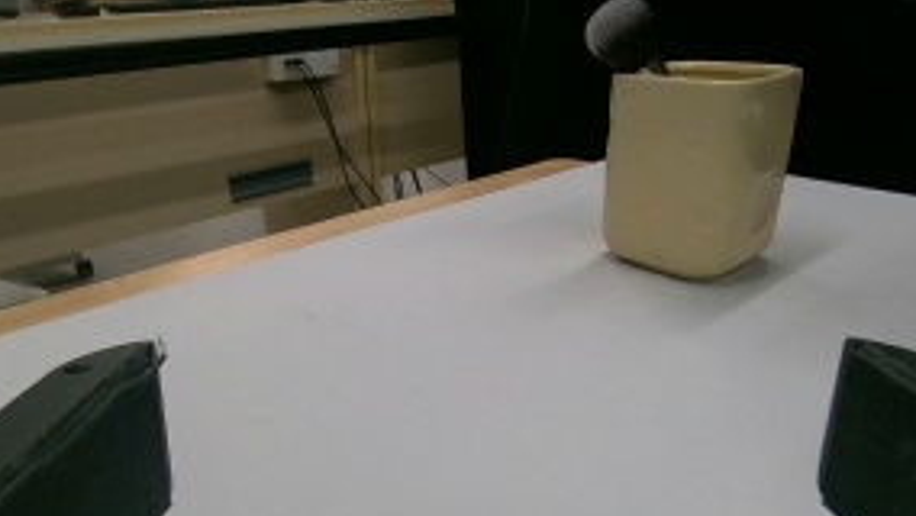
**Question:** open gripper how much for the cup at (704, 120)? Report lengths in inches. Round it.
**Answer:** About 4 in.

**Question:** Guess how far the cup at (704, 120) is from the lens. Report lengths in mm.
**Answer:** The camera is 355 mm from the cup at (704, 120).

